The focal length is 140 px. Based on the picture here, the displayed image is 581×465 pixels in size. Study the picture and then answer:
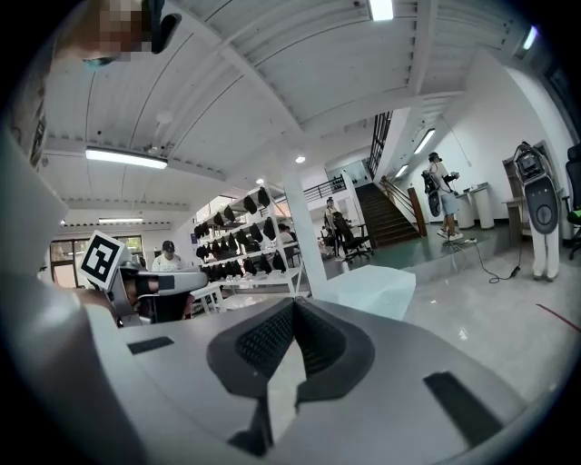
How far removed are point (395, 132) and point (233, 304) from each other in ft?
16.934

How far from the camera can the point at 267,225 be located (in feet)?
5.464

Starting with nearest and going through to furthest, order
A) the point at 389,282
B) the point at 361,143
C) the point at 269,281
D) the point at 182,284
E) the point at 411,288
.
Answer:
the point at 182,284 < the point at 411,288 < the point at 389,282 < the point at 269,281 < the point at 361,143

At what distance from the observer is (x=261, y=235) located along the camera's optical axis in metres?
1.791

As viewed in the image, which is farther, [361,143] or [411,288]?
[361,143]

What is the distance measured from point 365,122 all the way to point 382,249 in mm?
7274

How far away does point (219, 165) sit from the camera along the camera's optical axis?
2488mm

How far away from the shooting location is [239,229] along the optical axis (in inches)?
76.07

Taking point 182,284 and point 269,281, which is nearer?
point 182,284

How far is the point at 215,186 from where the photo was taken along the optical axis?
3.114 metres

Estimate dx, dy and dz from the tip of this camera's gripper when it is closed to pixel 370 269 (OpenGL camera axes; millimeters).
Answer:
(660, -262, -944)

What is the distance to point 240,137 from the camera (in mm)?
1961

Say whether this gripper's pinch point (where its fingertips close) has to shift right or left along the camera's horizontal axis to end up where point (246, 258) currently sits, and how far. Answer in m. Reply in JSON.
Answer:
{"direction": "left", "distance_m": 0.667}

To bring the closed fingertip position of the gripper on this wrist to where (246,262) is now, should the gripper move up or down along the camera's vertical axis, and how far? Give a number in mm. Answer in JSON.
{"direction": "down", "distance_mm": 383}

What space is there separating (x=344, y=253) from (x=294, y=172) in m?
2.346

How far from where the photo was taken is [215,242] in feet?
7.307

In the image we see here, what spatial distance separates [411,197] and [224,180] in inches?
180.55

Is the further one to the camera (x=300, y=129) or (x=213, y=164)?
(x=213, y=164)

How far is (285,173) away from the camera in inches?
83.61

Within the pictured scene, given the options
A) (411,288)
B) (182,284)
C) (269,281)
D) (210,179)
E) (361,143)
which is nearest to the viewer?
(182,284)

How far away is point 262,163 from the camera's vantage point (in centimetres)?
251.4

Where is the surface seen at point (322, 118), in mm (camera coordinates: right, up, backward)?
(473, 1819, -1818)

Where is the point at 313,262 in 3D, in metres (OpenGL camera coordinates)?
(0.309, -0.455, -2.038)

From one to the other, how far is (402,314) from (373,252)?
2.815 metres

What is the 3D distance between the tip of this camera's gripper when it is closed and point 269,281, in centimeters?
178.8

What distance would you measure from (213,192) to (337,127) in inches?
124.43

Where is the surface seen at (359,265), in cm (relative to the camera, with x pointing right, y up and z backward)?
(129.5, -65.5, -248.3)
